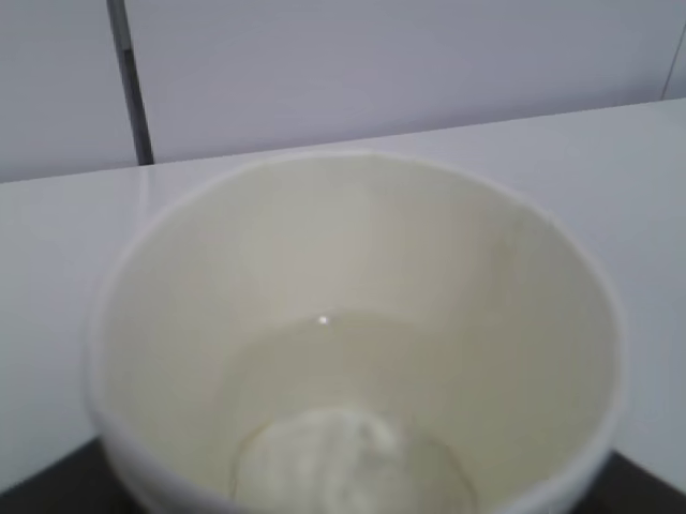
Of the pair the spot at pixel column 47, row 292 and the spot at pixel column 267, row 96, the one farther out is the spot at pixel column 267, row 96.
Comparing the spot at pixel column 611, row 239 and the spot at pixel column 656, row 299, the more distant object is the spot at pixel column 611, row 239.
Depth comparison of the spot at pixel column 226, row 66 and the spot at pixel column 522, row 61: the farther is the spot at pixel column 522, row 61.
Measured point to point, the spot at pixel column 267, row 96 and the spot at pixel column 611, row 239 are 0.19 m apart.
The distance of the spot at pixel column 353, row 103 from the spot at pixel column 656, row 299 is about 0.19 m.
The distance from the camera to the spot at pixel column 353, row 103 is 0.32 m.
